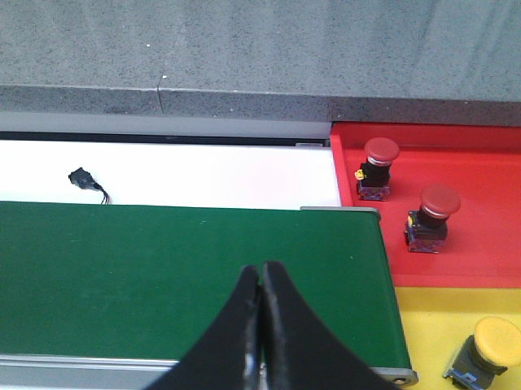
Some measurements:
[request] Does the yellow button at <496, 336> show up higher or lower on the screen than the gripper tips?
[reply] In the frame, the yellow button at <496, 336> appears lower than the gripper tips.
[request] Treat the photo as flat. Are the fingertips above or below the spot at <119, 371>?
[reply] The fingertips appear above the spot at <119, 371> in the photo.
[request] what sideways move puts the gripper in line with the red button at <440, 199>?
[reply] 17.7 centimeters right.
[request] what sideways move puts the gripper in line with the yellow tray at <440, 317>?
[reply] 17.2 centimeters right.
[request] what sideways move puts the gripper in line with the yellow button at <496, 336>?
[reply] 17.5 centimeters right.
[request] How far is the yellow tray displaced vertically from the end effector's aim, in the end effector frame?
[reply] Roughly 18.1 centimeters down.
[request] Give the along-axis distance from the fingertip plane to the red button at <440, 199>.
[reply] Approx. 26.1 centimeters.
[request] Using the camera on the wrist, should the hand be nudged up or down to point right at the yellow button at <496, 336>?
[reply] Shift down, then it points at the yellow button at <496, 336>.
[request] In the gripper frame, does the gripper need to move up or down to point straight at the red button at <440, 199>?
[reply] For pointing at the red button at <440, 199>, the required vertical shift in the tool frame is down.
